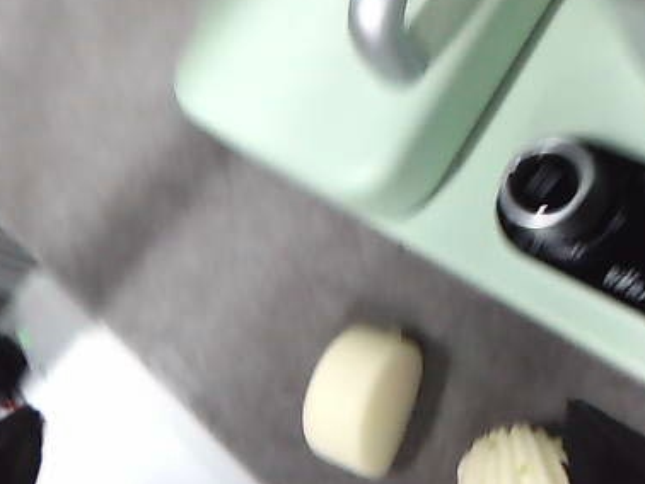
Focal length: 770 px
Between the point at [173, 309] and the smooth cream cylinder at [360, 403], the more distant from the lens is the point at [173, 309].
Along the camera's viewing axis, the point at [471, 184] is 31.0 cm out.
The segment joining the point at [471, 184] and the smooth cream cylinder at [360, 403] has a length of 10.3 cm.
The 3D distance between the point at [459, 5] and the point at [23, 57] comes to 50.8 cm.
